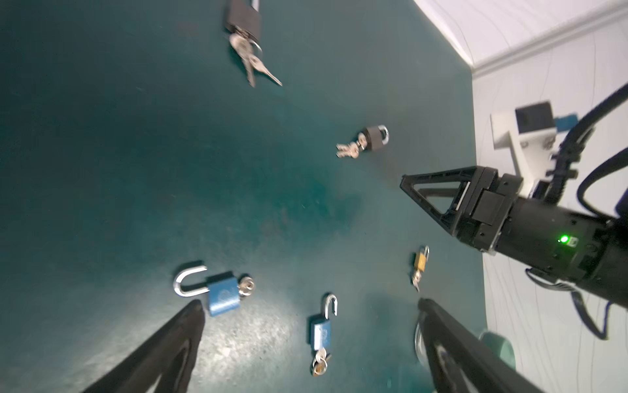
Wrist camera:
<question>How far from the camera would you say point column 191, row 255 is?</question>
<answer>approximately 18 cm</answer>
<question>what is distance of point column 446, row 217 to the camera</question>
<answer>approximately 22 cm</answer>
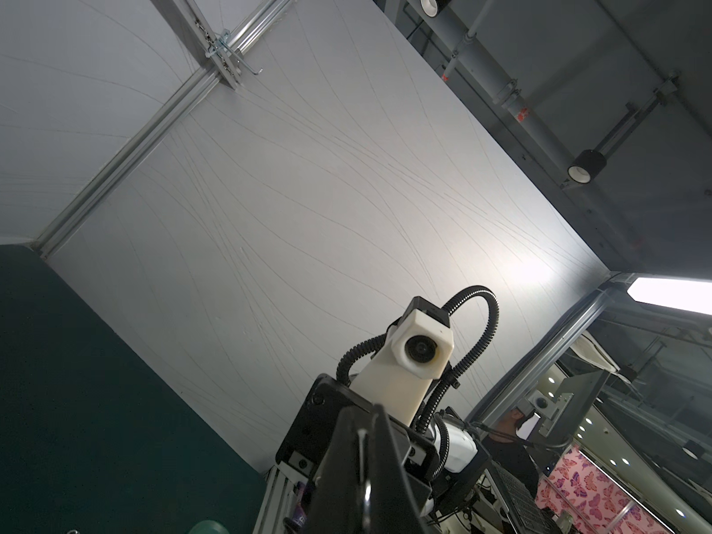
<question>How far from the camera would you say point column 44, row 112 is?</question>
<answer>approximately 49 cm</answer>
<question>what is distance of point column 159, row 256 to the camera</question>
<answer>approximately 72 cm</answer>
